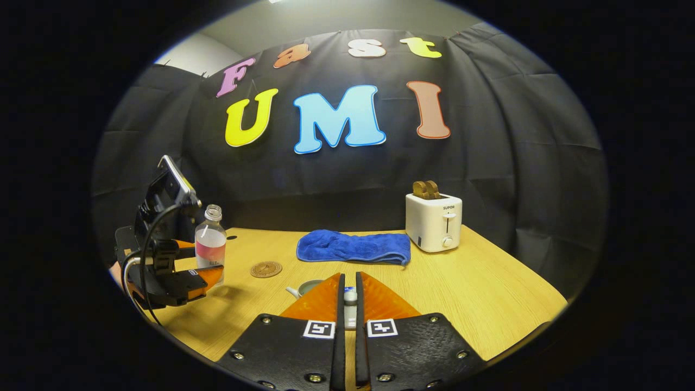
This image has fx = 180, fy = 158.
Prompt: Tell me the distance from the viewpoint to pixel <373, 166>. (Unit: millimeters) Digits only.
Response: 616

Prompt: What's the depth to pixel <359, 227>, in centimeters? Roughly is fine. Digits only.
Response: 67

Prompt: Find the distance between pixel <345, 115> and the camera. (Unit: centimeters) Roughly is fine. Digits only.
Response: 59

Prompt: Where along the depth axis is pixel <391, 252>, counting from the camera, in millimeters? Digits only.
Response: 394

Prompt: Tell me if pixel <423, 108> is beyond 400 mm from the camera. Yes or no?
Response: Yes

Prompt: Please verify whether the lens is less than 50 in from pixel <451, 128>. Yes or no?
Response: Yes

